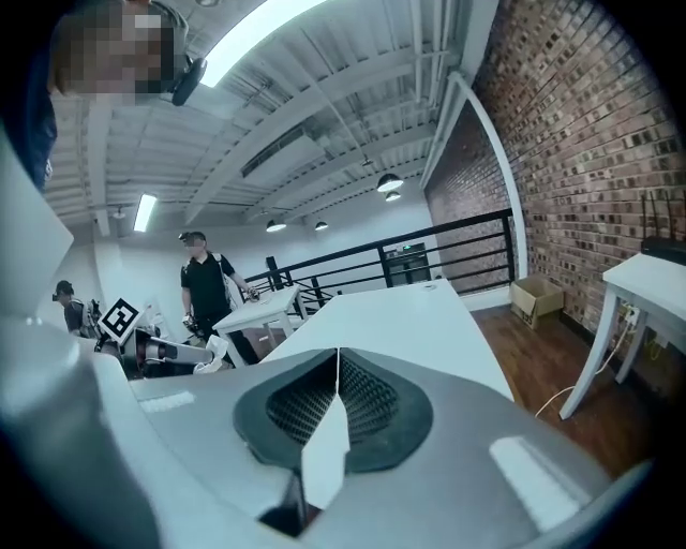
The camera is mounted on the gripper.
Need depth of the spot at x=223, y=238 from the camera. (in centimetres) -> 365.9 cm
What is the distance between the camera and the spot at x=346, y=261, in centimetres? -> 611.9 cm
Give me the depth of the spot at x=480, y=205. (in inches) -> 72.4 in
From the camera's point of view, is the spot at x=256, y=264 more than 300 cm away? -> Yes
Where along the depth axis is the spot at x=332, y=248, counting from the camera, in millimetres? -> 6441 mm
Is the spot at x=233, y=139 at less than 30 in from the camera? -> No
